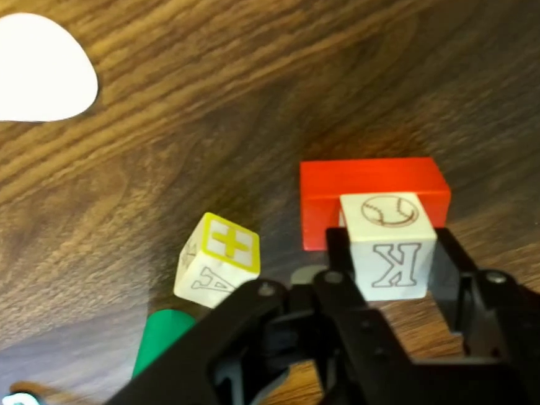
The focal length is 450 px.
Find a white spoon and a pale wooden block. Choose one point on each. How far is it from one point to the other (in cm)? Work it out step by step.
White spoon: pixel (23, 80), depth ≈ 16.4 cm
Pale wooden block: pixel (384, 218), depth ≈ 16.4 cm
Gap in the image plane ≈ 13.9 cm
Depth gap = 16.4 - 16.4 = 0.0 cm
Straight-line distance = √(gap in the image plane² + depth gap²) = √(13.9² + 0.0²) = 13.9 cm
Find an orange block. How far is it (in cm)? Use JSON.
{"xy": [334, 177], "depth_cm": 18.9}
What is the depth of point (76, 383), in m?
0.293
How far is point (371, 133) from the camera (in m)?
0.196
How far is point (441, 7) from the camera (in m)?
0.166
